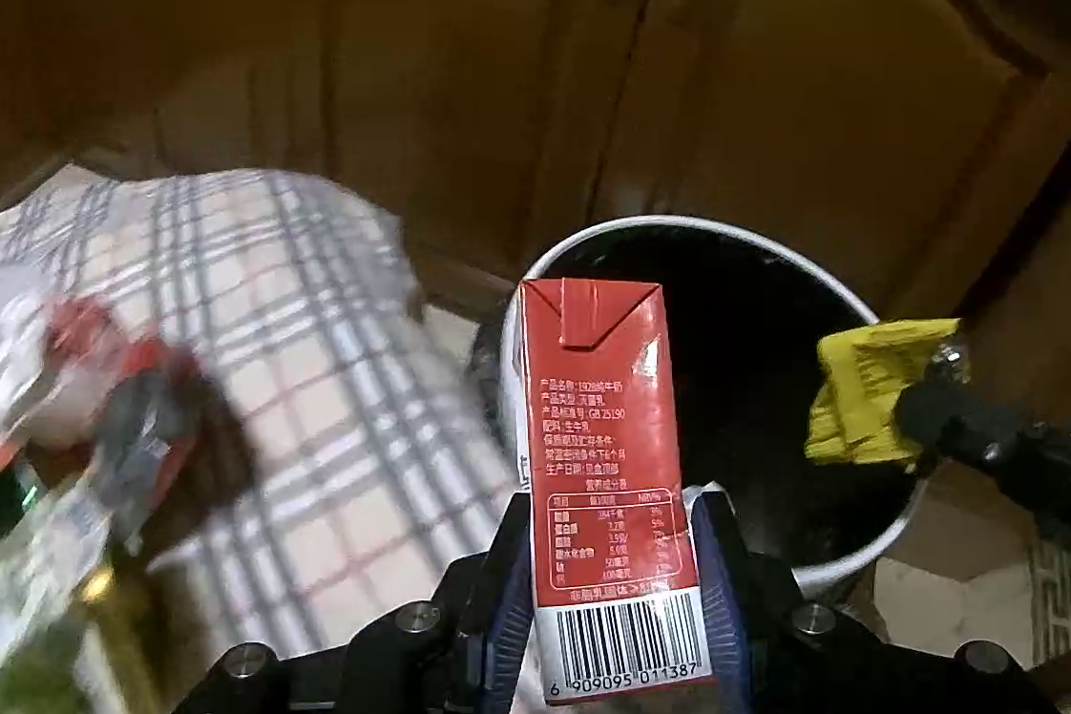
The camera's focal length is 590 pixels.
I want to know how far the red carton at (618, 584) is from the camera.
The red carton at (618, 584) sits about 10.0 cm away.

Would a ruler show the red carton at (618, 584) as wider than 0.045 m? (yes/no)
No.

